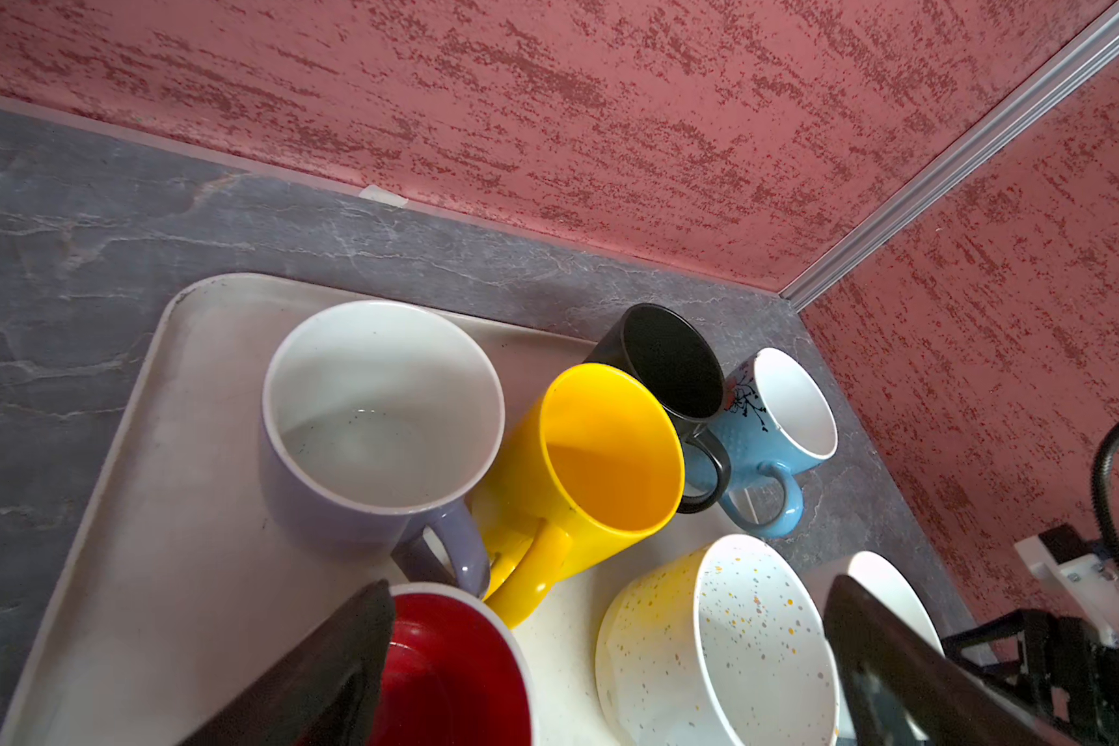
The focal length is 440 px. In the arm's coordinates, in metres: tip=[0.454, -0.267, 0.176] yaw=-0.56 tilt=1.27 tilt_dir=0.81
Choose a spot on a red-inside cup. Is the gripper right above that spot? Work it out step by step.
Red-inside cup: at (455, 685)
Going straight down, the gripper lands at: (416, 696)
Gap right in the picture ~ 0.012 m
Gap up in the picture ~ 0.003 m
Picture right, in the arm's axes = (cos(yaw), sin(yaw)) = (cos(-0.56), sin(-0.56)) = (0.847, -0.531)
Picture up, in the arm's axes = (-sin(yaw), cos(yaw)) = (0.531, 0.847)
Move = gap right * picture right + gap up * picture up = 0.012 * (0.847, -0.531) + 0.003 * (0.531, 0.847) = (0.012, -0.004) m
New position = tip + move = (0.454, -0.267) + (0.012, -0.004) = (0.466, -0.271) m
Distance to move = sqrt(0.012**2 + (-0.004)**2) = 0.013 m
Lined up (within 0.02 m)? 0.013 < 0.02, so yes
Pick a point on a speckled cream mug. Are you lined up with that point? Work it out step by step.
Speckled cream mug: at (758, 668)
Going straight down, the gripper lands at: (416, 696)
Gap right in the picture ~ 0.167 m
Gap up in the picture ~ 0.016 m
Picture right, in the arm's axes = (cos(yaw), sin(yaw)) = (cos(-0.56), sin(-0.56)) = (0.847, -0.531)
Picture up, in the arm's axes = (-sin(yaw), cos(yaw)) = (0.531, 0.847)
Move = gap right * picture right + gap up * picture up = 0.167 * (0.847, -0.531) + 0.016 * (0.531, 0.847) = (0.150, -0.075) m
New position = tip + move = (0.454, -0.267) + (0.150, -0.075) = (0.604, -0.342) m
Distance to move = sqrt(0.150**2 + (-0.075)**2) = 0.168 m
Lined up (within 0.02 m)? 0.168 >= 0.02, so no
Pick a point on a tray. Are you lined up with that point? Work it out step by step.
Tray: at (186, 597)
Going straight down, the gripper lands at: (416, 696)
Gap right in the picture ~ -0.093 m
Gap up in the picture ~ 0.026 m
Picture right, in the arm's axes = (cos(yaw), sin(yaw)) = (cos(-0.56), sin(-0.56)) = (0.847, -0.531)
Picture up, in the arm's axes = (-sin(yaw), cos(yaw)) = (0.531, 0.847)
Move = gap right * picture right + gap up * picture up = -0.093 * (0.847, -0.531) + 0.026 * (0.531, 0.847) = (-0.065, 0.071) m
New position = tip + move = (0.454, -0.267) + (-0.065, 0.071) = (0.389, -0.196) m
Distance to move = sqrt((-0.065)**2 + 0.071**2) = 0.096 m
Lined up (within 0.02 m)? 0.096 >= 0.02, so no
